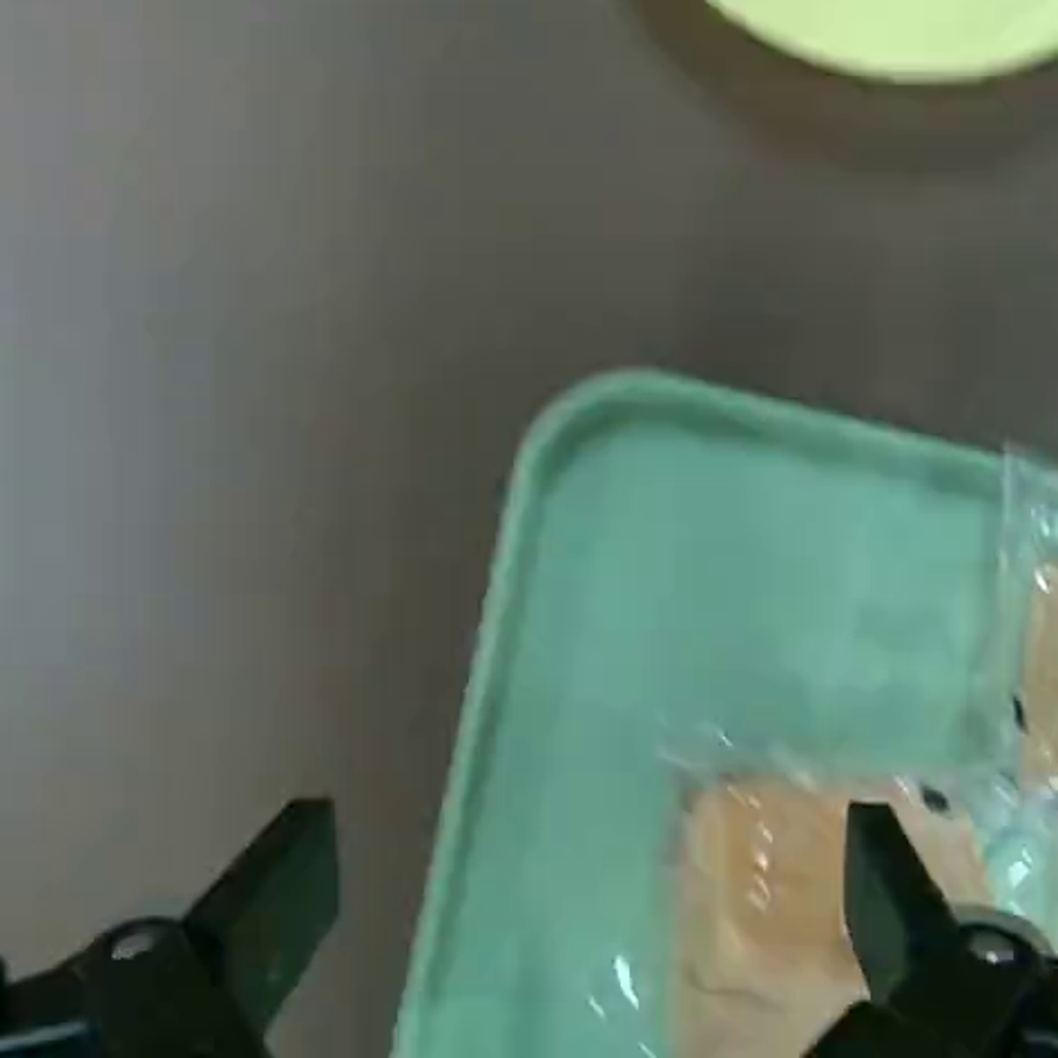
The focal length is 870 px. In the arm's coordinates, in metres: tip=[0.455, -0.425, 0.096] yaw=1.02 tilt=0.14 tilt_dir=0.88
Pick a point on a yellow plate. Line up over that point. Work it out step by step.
Yellow plate: at (885, 32)
Where the gripper would land: (572, 664)
Offset right in the image ≈ 0.084 m
Offset up in the image ≈ 0.170 m
Image right, in the arm's axes = (cos(yaw), sin(yaw)) = (cos(1.02), sin(1.02)) = (0.523, 0.852)
Image up, in the arm's axes = (-sin(yaw), cos(yaw)) = (-0.852, 0.523)
Move = offset right * image right + offset up * image up = 0.084 * (0.523, 0.852) + 0.170 * (-0.852, 0.523) = (-0.101, 0.160) m
Target = tip + move = (0.455, -0.425) + (-0.101, 0.160) = (0.354, -0.265) m
Distance to move = sqrt((-0.101)^2 + 0.160^2) = 0.189 m
Lined up to begin with (within 0.02 m)? 0.189 >= 0.02, so no
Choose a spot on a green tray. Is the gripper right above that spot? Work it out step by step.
Green tray: at (751, 568)
Where the gripper would land: (572, 664)
Offset right in the image ≈ 0.053 m
Offset up in the image ≈ 0.027 m
Image right, in the arm's axes = (cos(yaw), sin(yaw)) = (cos(1.02), sin(1.02)) = (0.523, 0.852)
Image up, in the arm's axes = (-sin(yaw), cos(yaw)) = (-0.852, 0.523)
Move = offset right * image right + offset up * image up = 0.053 * (0.523, 0.852) + 0.027 * (-0.852, 0.523) = (0.005, 0.059) m
Target = tip + move = (0.455, -0.425) + (0.005, 0.059) = (0.460, -0.366) m
Distance to move = sqrt(0.005^2 + 0.059^2) = 0.059 m
Lined up (within 0.02 m)? 0.059 >= 0.02, so no
